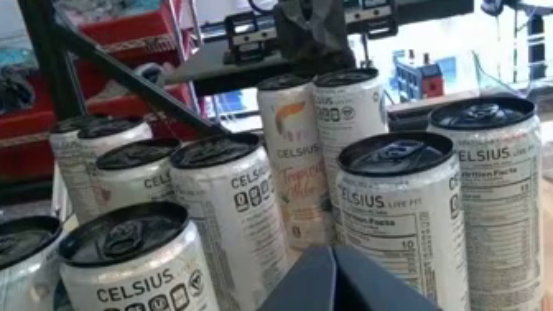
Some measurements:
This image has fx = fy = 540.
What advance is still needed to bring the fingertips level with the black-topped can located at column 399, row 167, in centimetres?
12.6 cm from the fingertips.
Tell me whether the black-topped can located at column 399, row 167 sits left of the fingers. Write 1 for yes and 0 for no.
0
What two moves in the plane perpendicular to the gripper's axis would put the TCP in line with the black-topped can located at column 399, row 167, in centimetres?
It's 3.9 cm to the right and 2.4 cm down.
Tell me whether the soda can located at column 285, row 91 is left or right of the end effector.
The soda can located at column 285, row 91? left.
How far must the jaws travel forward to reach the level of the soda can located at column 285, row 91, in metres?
0.266 m.
